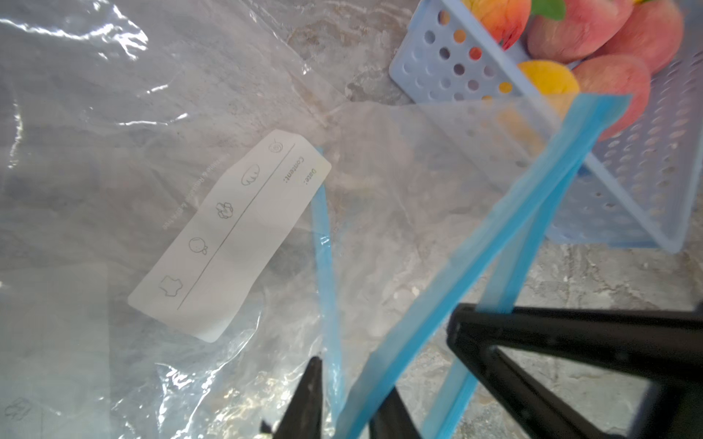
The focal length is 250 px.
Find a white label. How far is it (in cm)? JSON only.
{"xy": [194, 290], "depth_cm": 15.9}
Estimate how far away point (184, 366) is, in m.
0.152
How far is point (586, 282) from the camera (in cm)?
25.7
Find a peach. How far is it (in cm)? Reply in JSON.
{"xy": [611, 74], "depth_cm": 20.9}
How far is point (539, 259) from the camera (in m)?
0.244
